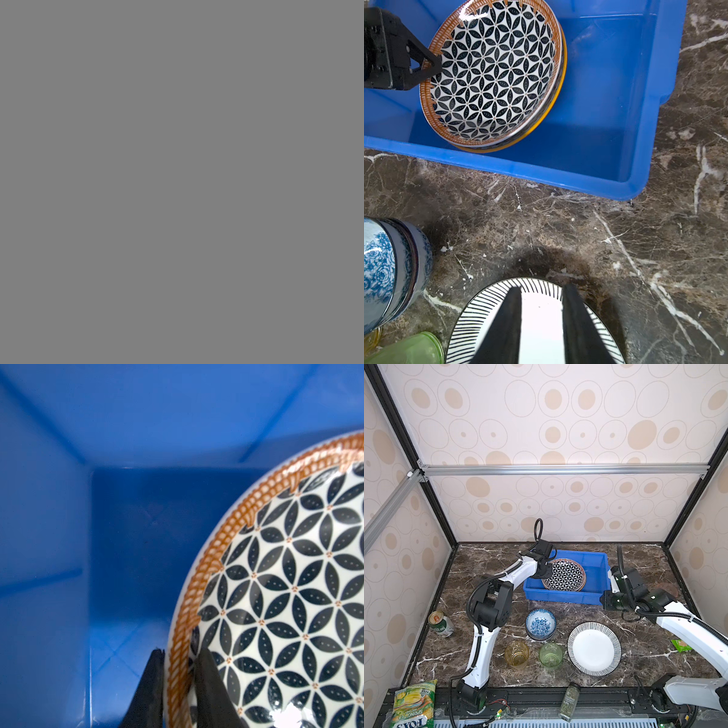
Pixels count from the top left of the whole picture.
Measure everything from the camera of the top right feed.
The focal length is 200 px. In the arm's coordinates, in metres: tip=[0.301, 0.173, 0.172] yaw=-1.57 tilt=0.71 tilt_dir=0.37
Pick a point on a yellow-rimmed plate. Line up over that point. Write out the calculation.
Yellow-rimmed plate: pixel (541, 113)
Where the gripper would land: (579, 249)
Gap right in the image ≈ -0.032 m
Gap up in the image ≈ 0.147 m
Image right, in the arm's axes = (cos(yaw), sin(yaw)) = (cos(-1.57), sin(-1.57)) = (0.001, -1.000)
Image up, in the arm's axes = (-sin(yaw), cos(yaw)) = (1.000, 0.001)
Move = gap right × image right + gap up × image up = -0.032 × (0.001, -1.000) + 0.147 × (1.000, 0.001) = (0.147, 0.032) m
Goal = tip + move = (0.301, 0.173) + (0.147, 0.032) = (0.448, 0.205) m
Length of the move = √(0.147² + 0.032²) = 0.150 m
Lined up to begin with (within 0.02 m)? 0.150 ≥ 0.02, so no
